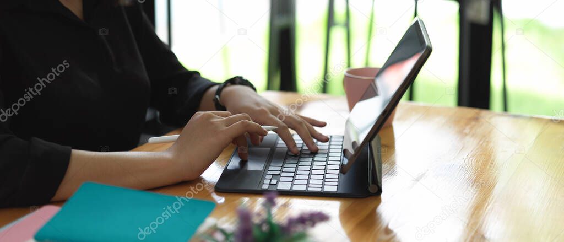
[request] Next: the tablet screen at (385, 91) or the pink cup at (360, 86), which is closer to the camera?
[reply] the tablet screen
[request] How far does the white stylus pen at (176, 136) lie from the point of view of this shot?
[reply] 98.5 centimeters
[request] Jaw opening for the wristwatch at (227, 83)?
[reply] 4.1 centimeters
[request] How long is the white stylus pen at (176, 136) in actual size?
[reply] 16.6 centimeters
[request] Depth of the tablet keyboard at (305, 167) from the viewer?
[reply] 91.4 centimeters
